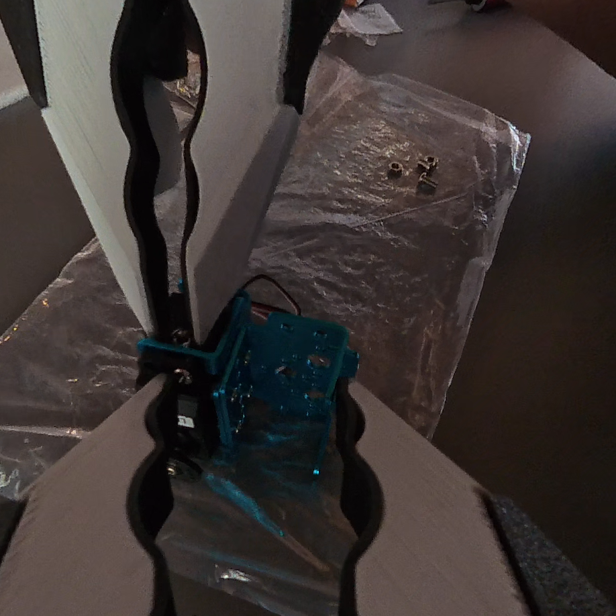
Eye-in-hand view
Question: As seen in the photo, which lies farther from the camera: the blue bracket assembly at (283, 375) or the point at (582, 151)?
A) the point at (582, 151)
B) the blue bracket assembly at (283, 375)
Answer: A)

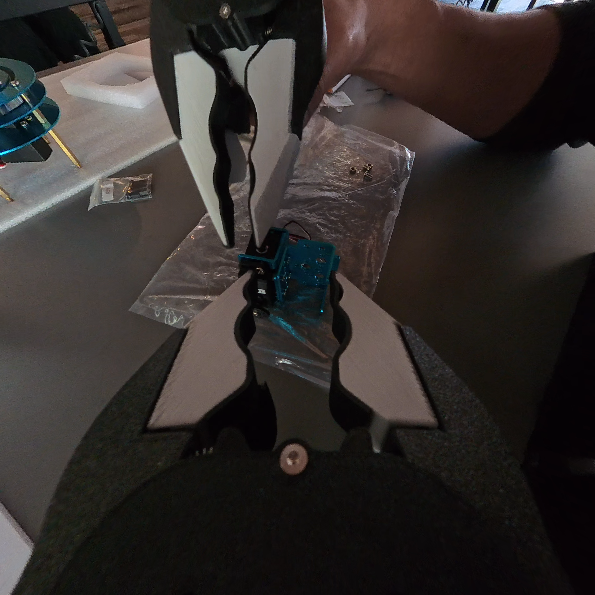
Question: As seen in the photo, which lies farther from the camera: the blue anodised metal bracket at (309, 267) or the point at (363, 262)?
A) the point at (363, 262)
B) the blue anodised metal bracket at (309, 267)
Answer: A)

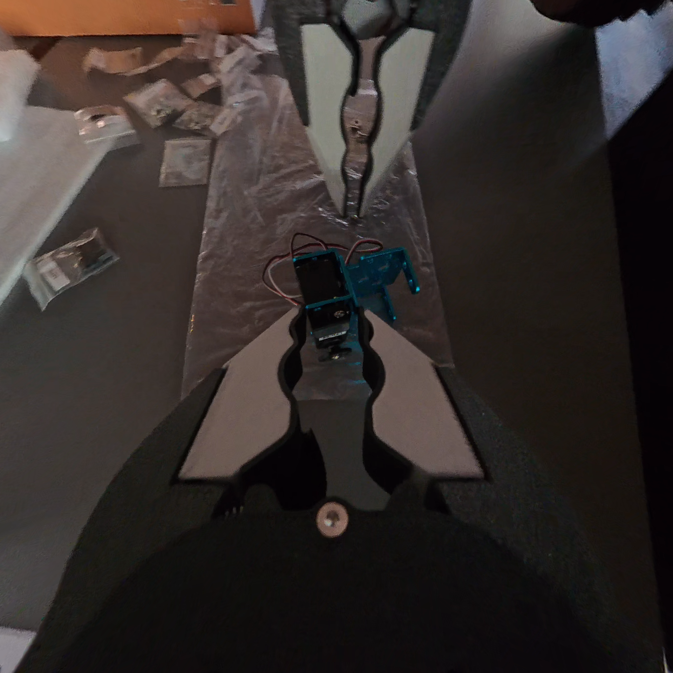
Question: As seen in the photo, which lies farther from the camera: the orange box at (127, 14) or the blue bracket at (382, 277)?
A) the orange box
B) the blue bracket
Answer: A)

